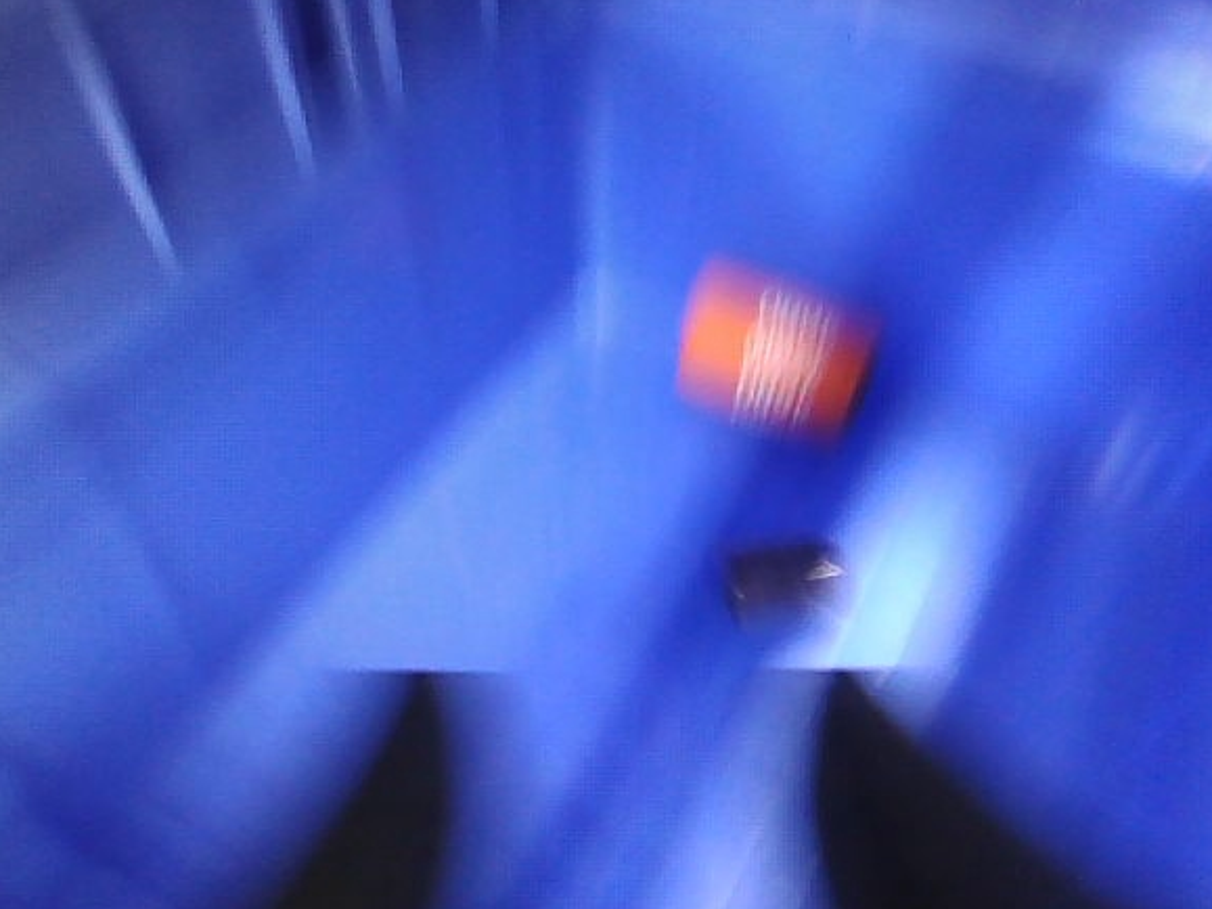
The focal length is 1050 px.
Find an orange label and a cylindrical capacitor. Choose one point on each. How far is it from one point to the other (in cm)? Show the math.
Orange label: at (775, 346), depth ~ 42.1 cm
Cylindrical capacitor: at (779, 581), depth ~ 37.8 cm
Gap in the image plane ~ 8.9 cm
Depth gap = 42.1 - 37.8 = 4.3 cm
Total distance = sqrt(gap in the image plane**2 + depth gap**2) = sqrt(8.9**2 + 4.3**2) = 9.9 cm
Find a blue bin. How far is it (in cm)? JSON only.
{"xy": [273, 472], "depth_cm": 33.5}
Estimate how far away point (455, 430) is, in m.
0.422
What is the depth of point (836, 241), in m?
0.427
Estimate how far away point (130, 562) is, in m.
0.293
